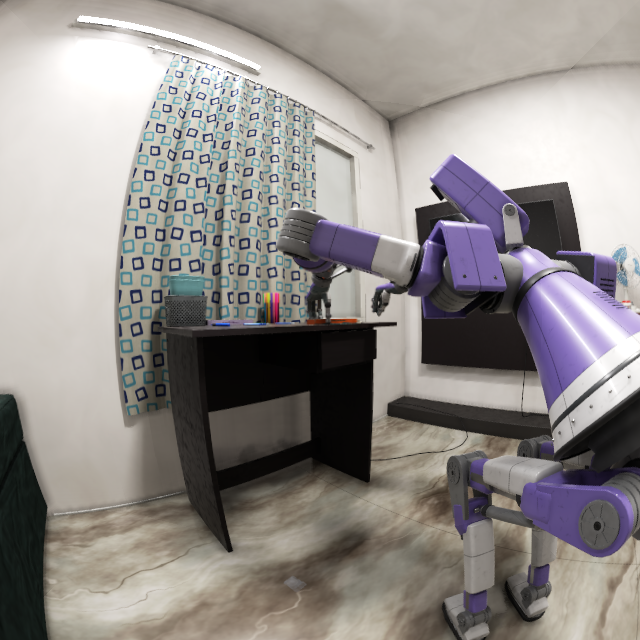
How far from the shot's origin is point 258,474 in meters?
1.111

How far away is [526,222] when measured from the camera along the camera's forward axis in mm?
469

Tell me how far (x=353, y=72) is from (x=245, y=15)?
0.962 metres

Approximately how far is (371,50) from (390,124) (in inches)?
37.05

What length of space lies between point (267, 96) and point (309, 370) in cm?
151.7

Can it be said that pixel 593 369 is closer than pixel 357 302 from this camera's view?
Yes

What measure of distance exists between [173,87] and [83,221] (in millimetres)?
772

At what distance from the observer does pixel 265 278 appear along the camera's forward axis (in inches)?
51.40

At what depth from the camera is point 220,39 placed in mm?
1023

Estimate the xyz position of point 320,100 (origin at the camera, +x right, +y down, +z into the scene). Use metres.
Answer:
(0.004, -1.579, 1.603)

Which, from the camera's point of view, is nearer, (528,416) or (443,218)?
(528,416)

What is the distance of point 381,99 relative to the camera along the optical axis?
1.922 meters

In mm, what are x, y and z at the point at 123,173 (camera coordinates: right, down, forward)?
(-791, -590, 835)

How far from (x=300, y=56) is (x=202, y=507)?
2.702 m

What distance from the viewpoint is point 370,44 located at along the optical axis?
128.9 centimetres

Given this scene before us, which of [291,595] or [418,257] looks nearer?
[418,257]

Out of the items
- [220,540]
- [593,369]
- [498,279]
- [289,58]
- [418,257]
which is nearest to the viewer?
[593,369]

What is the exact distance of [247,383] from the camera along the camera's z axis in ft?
3.814

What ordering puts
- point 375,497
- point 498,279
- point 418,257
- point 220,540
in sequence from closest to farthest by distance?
point 498,279
point 418,257
point 220,540
point 375,497

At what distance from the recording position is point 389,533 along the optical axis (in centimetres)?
78.6

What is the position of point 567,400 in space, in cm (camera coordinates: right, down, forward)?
(31.5, 10.3, 25.1)

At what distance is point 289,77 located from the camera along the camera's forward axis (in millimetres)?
1403

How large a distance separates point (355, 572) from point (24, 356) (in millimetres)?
1311
